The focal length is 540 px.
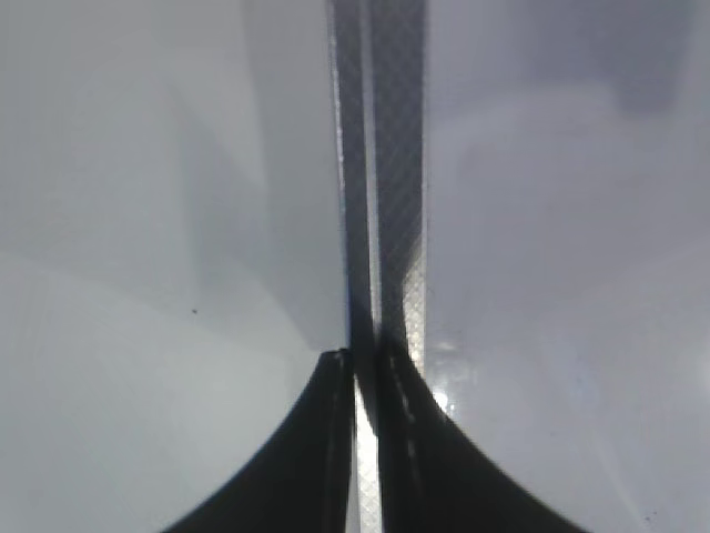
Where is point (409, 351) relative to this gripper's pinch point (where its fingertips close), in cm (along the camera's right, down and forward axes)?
(0.9, -1.3, 0.1)

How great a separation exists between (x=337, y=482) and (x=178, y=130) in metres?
0.070

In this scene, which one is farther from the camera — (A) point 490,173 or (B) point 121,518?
(B) point 121,518

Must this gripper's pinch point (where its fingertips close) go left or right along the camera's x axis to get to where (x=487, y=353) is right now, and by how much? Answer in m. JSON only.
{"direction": "right", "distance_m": 0.027}

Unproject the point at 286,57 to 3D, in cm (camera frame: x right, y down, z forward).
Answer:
(-1.2, -3.4, 9.7)

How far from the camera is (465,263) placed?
0.370 feet

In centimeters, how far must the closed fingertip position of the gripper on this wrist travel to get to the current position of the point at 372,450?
2.2

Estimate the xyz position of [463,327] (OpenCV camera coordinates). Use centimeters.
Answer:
(2.3, 1.7, 11.8)

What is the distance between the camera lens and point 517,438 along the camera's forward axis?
0.131 m

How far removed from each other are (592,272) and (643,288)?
0.039ft

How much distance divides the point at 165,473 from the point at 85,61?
97 mm

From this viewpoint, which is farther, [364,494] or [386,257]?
[364,494]

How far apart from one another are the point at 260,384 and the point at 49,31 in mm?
83

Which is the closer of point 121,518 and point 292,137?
point 292,137

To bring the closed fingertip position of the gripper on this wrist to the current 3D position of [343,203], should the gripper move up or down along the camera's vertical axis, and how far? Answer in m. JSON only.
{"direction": "up", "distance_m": 0.044}

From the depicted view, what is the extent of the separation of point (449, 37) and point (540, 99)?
2.0cm

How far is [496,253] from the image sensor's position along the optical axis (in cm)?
11.2

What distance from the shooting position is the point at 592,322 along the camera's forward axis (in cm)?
11.9

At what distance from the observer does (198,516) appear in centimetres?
6.3

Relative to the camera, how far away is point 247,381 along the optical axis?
5.01 inches

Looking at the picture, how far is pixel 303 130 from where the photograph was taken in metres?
0.103

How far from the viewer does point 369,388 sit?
0.123 meters

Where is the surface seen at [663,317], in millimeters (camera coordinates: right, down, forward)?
(67, 15, 119)

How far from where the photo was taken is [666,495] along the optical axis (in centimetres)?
13.9
